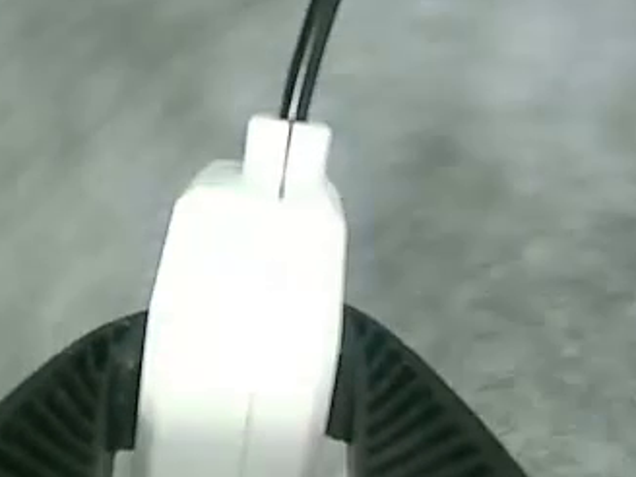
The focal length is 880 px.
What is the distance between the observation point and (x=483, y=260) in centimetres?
21.4

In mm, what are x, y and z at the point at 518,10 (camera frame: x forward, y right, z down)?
(196, 44, -50)

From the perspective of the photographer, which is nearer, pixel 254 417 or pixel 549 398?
pixel 254 417

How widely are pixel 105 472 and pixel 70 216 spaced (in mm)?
106

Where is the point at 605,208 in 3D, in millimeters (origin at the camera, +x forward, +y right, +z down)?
(213, 68, -7)

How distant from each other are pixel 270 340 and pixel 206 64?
88 millimetres

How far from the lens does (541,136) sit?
8.12 inches

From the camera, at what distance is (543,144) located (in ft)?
0.679

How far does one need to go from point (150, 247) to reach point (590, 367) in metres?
0.113

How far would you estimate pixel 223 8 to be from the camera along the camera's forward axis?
0.598 feet

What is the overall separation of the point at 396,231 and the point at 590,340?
0.057 metres

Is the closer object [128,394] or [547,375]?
[128,394]

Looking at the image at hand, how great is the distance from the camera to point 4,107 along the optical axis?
181mm

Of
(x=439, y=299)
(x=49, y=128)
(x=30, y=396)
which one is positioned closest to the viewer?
(x=30, y=396)

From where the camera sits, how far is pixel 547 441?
232mm

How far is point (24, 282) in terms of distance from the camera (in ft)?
0.647

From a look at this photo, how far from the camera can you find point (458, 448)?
10.1cm

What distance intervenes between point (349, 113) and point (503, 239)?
4.9 centimetres

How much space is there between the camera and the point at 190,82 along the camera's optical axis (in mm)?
187

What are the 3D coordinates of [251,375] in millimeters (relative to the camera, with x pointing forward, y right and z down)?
(115, -9, 18)

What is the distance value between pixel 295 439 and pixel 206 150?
0.092 meters

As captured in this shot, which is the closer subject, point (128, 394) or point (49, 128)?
point (128, 394)

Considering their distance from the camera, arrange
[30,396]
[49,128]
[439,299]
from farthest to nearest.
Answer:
[439,299]
[49,128]
[30,396]
